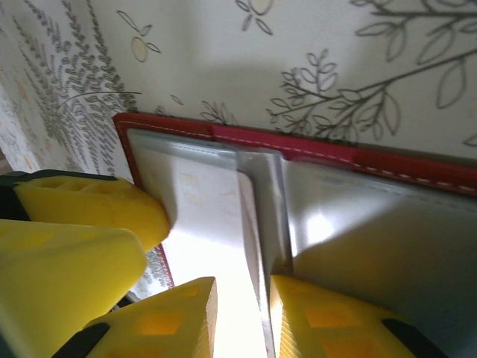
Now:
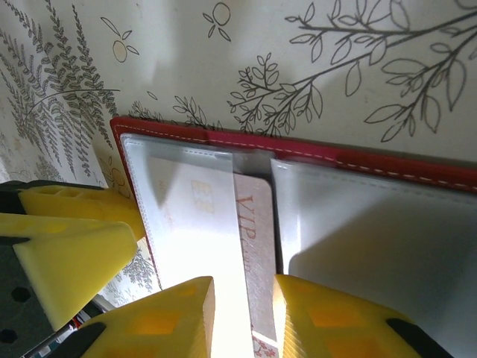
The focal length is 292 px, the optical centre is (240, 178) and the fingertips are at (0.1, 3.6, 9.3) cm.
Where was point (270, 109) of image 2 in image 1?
[323, 121]
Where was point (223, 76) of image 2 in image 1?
[262, 79]
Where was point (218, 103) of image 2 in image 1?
[254, 111]
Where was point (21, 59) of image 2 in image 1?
[43, 59]
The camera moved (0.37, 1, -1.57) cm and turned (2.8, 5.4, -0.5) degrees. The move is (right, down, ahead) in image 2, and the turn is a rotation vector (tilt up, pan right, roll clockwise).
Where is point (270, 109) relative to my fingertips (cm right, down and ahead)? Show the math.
Match in image 1: (323, 121)
Lens distortion: small
Corrected for the turn = (323, 121) rotated by (-2.8, -5.4, 0.5) degrees = (294, 137)
Disparity in y = 137 - 109 = 28 px
Pixels from centre = 137 - 178 = -41 px
Depth = (focal length * move down - pixels from centre * move ahead) / disparity = (292 * 1 - (-41) * (-1.57)) / 28 = (292 - 64.37) / 28 = 227.63 / 28 = 8.1 cm
Right of the camera = (x - centre x) * depth / focal length = (270 - 240) * 8.1 / 292 = 0.8 cm
Down from the camera = (y - centre y) * depth / focal length = (109 - 178) * 8.1 / 292 = -1.9 cm
From the fingertips = (right, down, depth) - fingertips = (0.8, -1.9, 8.1) - (0.1, 3.6, 9.3) = (0.7, -5.5, -1.2) cm
If I closed now, would that point be between the fingertips? no
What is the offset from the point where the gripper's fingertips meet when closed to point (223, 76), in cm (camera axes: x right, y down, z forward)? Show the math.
Match in image 1: (262, 79)
Lens distortion: small
Corrected for the turn = (262, 79) rotated by (-2.8, -5.4, 0.5) degrees = (235, 95)
Disparity in y = 95 - 76 = 19 px
Pixels from centre = 95 - 178 = -83 px
Depth = (focal length * move down - pixels from centre * move ahead) / disparity = (292 * 1 - (-83) * (-1.57)) / 19 = (292 - 130.31) / 19 = 161.69 / 19 = 8.5 cm
Right of the camera = (x - centre x) * depth / focal length = (223 - 240) * 8.5 / 292 = -0.5 cm
Down from the camera = (y - centre y) * depth / focal length = (76 - 178) * 8.5 / 292 = -3.0 cm
From the fingertips = (right, down, depth) - fingertips = (-0.5, -3.0, 8.5) - (0.1, 3.6, 9.3) = (-0.6, -6.6, -0.8) cm
If I closed now, would that point be between the fingertips? no
